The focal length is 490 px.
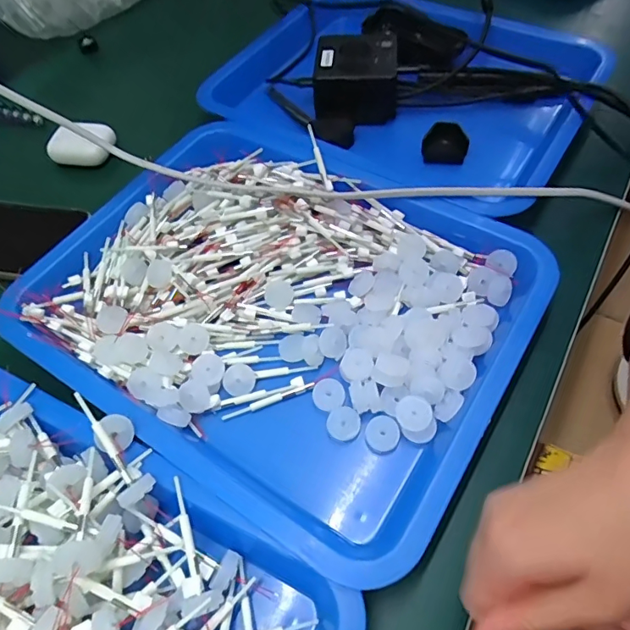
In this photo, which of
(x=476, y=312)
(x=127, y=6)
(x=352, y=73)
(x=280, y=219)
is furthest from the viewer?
(x=127, y=6)

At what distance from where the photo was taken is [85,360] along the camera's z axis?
1.047 feet

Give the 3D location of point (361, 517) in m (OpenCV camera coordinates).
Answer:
(0.027, 0.117, 0.280)

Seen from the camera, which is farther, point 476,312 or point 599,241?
point 599,241

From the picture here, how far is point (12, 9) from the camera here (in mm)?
539

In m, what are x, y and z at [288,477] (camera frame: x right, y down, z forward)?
(-0.016, 0.098, 0.293)

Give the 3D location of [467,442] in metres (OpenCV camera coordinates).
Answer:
(0.088, 0.073, 0.281)

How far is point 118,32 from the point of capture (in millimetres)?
612

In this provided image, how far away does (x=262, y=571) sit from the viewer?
271 millimetres

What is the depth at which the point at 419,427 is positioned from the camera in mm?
293

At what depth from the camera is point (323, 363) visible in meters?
0.33

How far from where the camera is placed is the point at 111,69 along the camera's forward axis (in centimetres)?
59.4

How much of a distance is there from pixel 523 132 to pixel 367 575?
1.429 ft

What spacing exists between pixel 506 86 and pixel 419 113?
85mm

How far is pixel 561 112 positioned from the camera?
18.35 inches

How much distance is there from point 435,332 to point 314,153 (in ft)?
0.57

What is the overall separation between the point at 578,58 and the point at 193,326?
467 mm

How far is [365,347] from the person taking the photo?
32.0 centimetres

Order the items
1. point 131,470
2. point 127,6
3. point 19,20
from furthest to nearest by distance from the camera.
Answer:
1. point 127,6
2. point 19,20
3. point 131,470

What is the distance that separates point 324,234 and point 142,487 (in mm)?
212

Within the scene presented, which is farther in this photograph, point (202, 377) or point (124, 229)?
point (124, 229)

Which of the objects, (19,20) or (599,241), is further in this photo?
(19,20)

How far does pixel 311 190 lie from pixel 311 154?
36 millimetres
